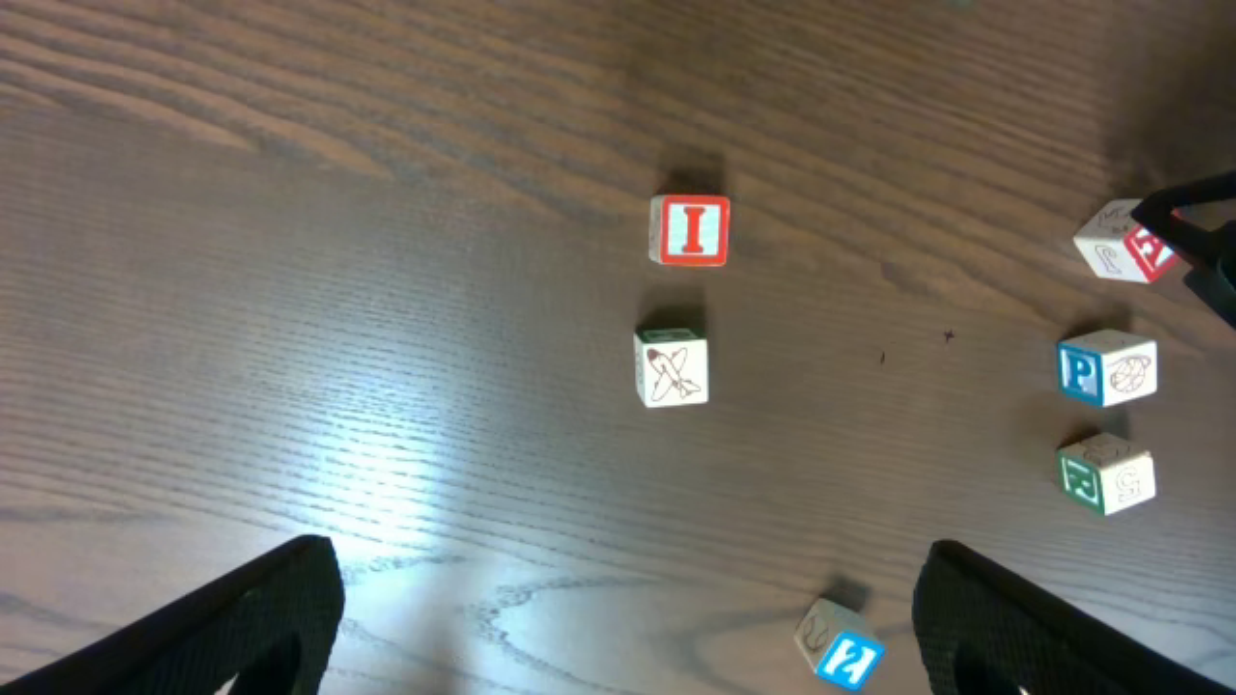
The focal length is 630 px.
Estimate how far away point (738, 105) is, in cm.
29.3
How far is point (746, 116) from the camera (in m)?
0.295
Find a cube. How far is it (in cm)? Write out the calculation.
Pixel: (1105, 464)
Opposite edges: (1093, 436), (1121, 508)
Size in the image = √((1121 − 1093)² + (508 − 436)²) = 77 px
Physical size ≈ 4.0 cm
Depth = focal length × physical size / size in the image = 630 × 4.0 / 77 = 32.7 cm
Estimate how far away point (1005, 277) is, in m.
0.329
